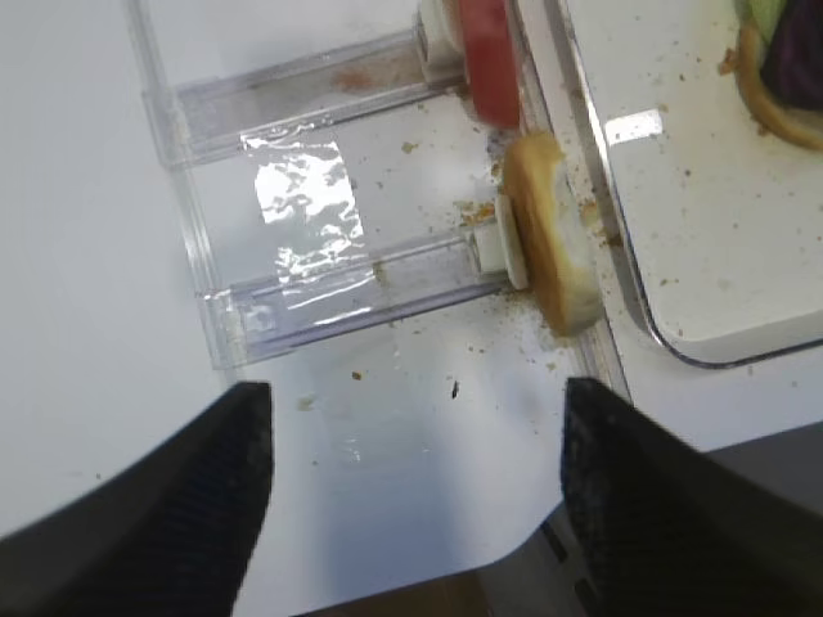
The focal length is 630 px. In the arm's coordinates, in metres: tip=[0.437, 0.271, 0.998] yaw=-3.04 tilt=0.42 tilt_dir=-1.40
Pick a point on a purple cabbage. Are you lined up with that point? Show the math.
Purple cabbage: pixel (792, 70)
Where the gripper would land: (424, 355)
Offset right in the picture ≈ 0.155 m
Offset up in the picture ≈ 0.121 m
Picture right, in the arm's axes = (cos(yaw), sin(yaw)) = (cos(-3.04), sin(-3.04)) = (-0.995, -0.101)
Picture up, in the arm's axes = (-sin(yaw), cos(yaw)) = (0.101, -0.995)
Move = offset right · picture right + offset up · picture up = 0.155 · (-0.995, -0.101) + 0.121 · (0.101, -0.995) = (-0.142, -0.136) m
Goal = tip + move = (0.437, 0.271) + (-0.142, -0.136) = (0.295, 0.135) m
Distance to move = √((-0.142)² + (-0.136)²) = 0.197 m
Lined up (within 0.02 m)? 0.197 ≥ 0.02, so no
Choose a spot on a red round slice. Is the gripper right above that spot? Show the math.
Red round slice: pixel (486, 41)
Where the gripper would land: (424, 355)
Offset right in the picture ≈ 0.026 m
Offset up in the picture ≈ 0.128 m
Picture right, in the arm's axes = (cos(yaw), sin(yaw)) = (cos(-3.04), sin(-3.04)) = (-0.995, -0.101)
Picture up, in the arm's axes = (-sin(yaw), cos(yaw)) = (0.101, -0.995)
Move = offset right · picture right + offset up · picture up = 0.026 · (-0.995, -0.101) + 0.128 · (0.101, -0.995) = (-0.013, -0.130) m
Goal = tip + move = (0.437, 0.271) + (-0.013, -0.130) = (0.424, 0.141) m
Distance to move = √((-0.013)² + (-0.130)²) = 0.131 m
Lined up (within 0.02 m)? 0.131 ≥ 0.02, so no
